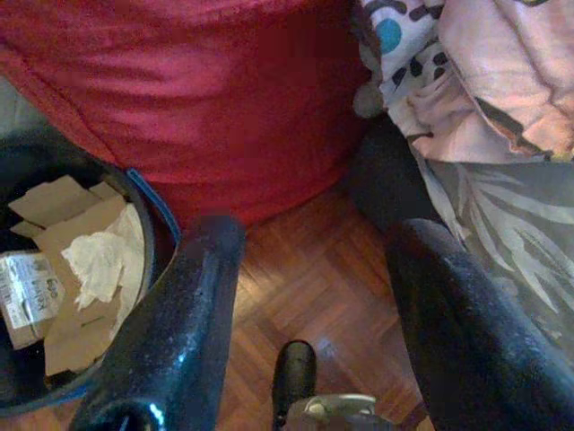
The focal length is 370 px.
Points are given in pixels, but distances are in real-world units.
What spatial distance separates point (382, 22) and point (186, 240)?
27.7cm

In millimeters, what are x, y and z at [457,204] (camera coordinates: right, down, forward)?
(199, -13, 410)

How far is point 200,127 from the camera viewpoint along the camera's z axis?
1.181 ft

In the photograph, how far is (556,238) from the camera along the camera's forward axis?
1.087 ft

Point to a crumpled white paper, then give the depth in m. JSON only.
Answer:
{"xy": [100, 261], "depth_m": 0.486}

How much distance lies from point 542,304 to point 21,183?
642mm

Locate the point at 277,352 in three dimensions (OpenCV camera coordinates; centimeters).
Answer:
(-1.4, 23.8, 62.0)

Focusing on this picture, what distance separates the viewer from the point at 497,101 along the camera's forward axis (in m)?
0.263

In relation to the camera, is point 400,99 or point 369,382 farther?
point 369,382

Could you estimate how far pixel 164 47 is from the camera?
257 millimetres

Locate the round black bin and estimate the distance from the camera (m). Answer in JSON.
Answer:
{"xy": [54, 286], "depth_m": 0.519}

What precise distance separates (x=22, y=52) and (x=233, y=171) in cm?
25.4

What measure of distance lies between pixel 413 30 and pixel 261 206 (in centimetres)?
35.4

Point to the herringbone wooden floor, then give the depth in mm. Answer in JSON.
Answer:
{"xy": [305, 279], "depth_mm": 654}

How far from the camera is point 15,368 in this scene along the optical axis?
1.483 ft

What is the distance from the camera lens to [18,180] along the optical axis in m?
0.452

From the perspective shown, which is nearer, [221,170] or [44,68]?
[44,68]

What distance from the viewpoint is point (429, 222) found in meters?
0.095

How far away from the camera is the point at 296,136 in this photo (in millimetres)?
469

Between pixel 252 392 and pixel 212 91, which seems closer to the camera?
pixel 212 91
